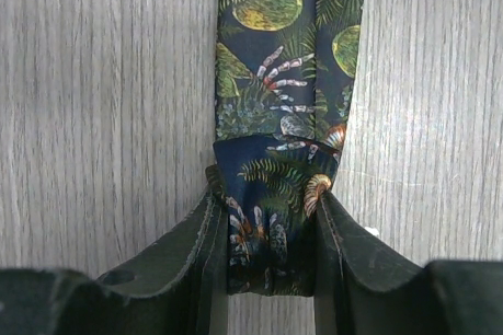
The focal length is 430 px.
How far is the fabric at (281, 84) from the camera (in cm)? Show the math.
Real size ~ 4.7 cm
Edge pixels: (216, 81), (352, 88)
Apparent size = sqrt((352 - 216)**2 + (88 - 81)**2) = 136 px
Depth = focal length * real size / apparent size = 430 * 4.7 / 136 = 14.9 cm
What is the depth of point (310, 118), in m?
0.147
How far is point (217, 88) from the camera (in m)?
0.148
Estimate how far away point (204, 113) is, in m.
0.151
